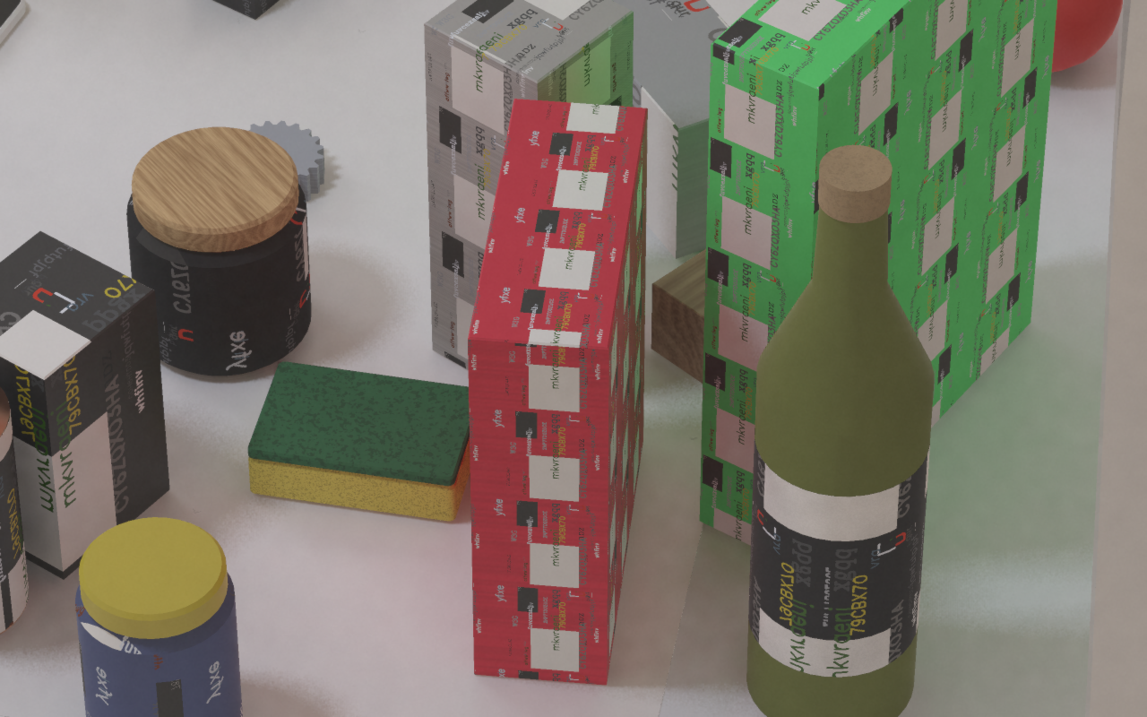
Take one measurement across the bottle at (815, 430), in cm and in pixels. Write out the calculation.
Actual size ≈ 7.5 cm
Edges: (754, 428), (929, 435)
Size in the image = sqrt((929 - 754)^2 + (435 - 428)^2) = 175 px
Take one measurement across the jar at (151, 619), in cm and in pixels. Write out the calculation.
Actual size ≈ 6.9 cm
Edges: (77, 624), (235, 614)
Size in the image = sqrt((235 - 77)^2 + (624 - 614)^2) = 158 px
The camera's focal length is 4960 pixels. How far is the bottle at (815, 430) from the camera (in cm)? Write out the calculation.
Depth = focal length * actual size / size in the image = 4960 * 7.5 / 175 = 212.6 cm
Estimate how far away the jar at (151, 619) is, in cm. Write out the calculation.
Depth = focal length * actual size / size in the image = 4960 * 6.9 / 158 = 216.6 cm
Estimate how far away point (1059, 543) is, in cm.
230.9
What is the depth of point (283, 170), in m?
2.362
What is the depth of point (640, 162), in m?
2.202
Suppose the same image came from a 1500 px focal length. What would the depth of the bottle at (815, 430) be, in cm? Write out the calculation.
Depth = focal length * actual size / size in the image = 1500 * 7.5 / 175 = 64.3 cm
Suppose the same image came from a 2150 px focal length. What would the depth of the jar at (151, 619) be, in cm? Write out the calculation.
Depth = focal length * actual size / size in the image = 2150 * 6.9 / 158 = 93.9 cm
